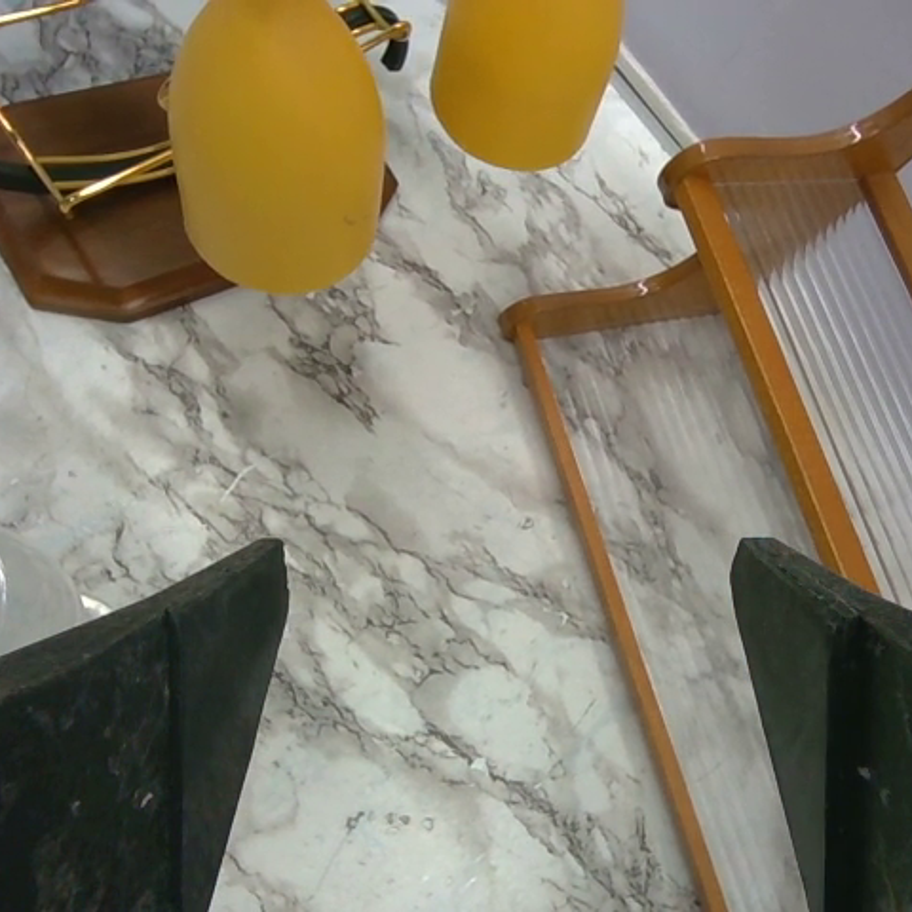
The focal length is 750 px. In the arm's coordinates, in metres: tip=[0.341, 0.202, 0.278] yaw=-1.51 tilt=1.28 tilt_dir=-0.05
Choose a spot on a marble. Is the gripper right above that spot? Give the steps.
Marble: at (451, 760)
Spot straight below the gripper: (345, 677)
Error right in the picture ≈ 0.056 m
Error up in the picture ≈ -0.039 m
Picture right, in the arm's axes = (cos(yaw), sin(yaw)) = (cos(-1.51), sin(-1.51)) = (0.061, -0.998)
Picture up, in the arm's axes = (-sin(yaw), cos(yaw)) = (0.998, 0.061)
Move = error right · picture right + error up · picture up = 0.056 · (0.061, -0.998) + (-0.039) · (0.998, 0.061) = (-0.036, -0.058) m
Goal = tip + move = (0.341, 0.202) + (-0.036, -0.058) = (0.305, 0.144) m
Length of the move = √((-0.036)² + (-0.058)²) = 0.068 m
Lined up (within 0.02 m)? 0.068 ≥ 0.02, so no
